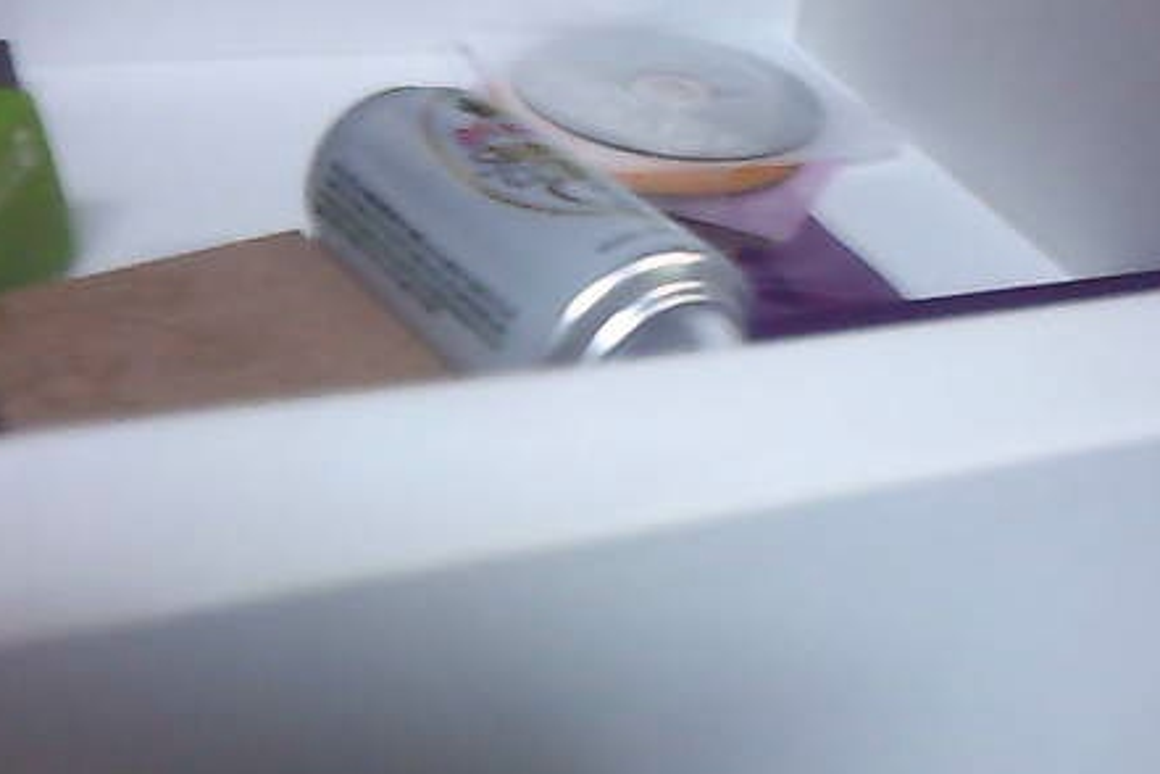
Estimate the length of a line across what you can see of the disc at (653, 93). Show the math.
Actual size ≈ 11.7 cm
Edges: (516, 66), (818, 126)
Size in pixels = sqrt((818 - 516)^2 + (126 - 66)^2) = 308 px
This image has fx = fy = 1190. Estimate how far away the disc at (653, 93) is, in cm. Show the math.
Depth = focal length * actual size / size in pixels = 1190 * 11.7 / 308 = 45.2 cm
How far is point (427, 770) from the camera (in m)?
0.077
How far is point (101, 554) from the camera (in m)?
0.065
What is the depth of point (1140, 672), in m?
0.103
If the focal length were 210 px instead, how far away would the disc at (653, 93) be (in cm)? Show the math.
Depth = focal length * actual size / size in pixels = 210 * 11.7 / 308 = 8.0 cm
